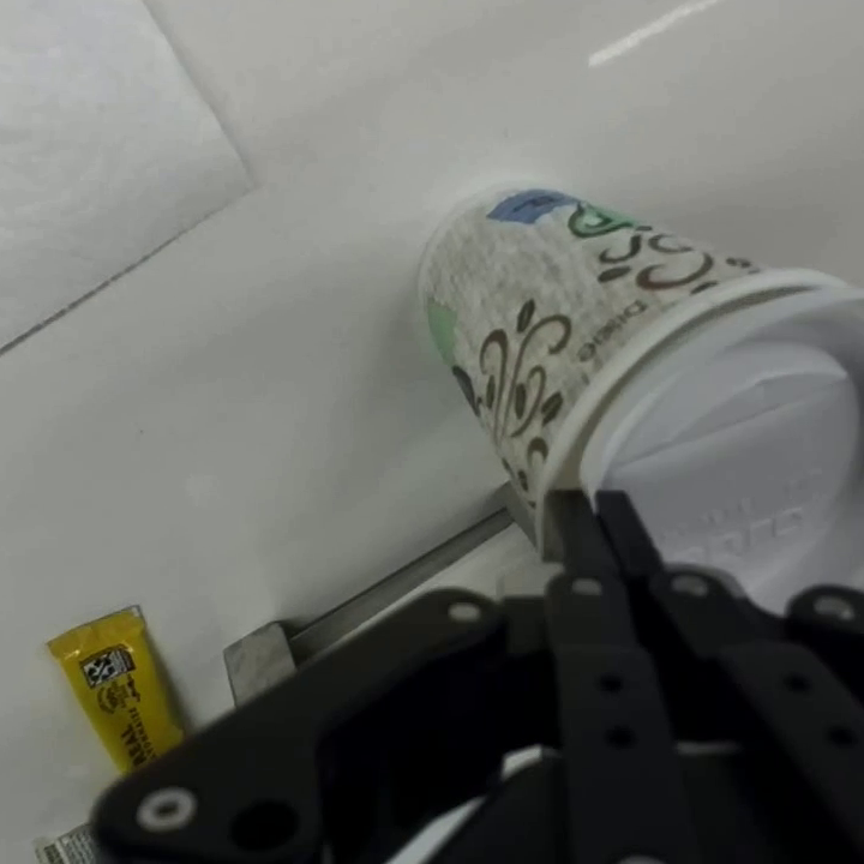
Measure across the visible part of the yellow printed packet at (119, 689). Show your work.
True size ≈ 2.8 cm
Opposite edges: (84, 709), (159, 667)
Size in pixels = sqrt((159 - 84)^2 + (709 - 667)^2) = 86 px
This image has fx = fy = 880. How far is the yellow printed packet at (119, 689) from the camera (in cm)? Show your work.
Depth = focal length * true size / size in pixels = 880 * 2.8 / 86 = 28.7 cm
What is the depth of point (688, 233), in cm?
29.5
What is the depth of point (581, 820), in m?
0.08
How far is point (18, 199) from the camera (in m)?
0.21
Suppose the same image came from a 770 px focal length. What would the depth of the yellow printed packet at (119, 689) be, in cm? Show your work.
Depth = focal length * true size / size in pixels = 770 * 2.8 / 86 = 25.1 cm
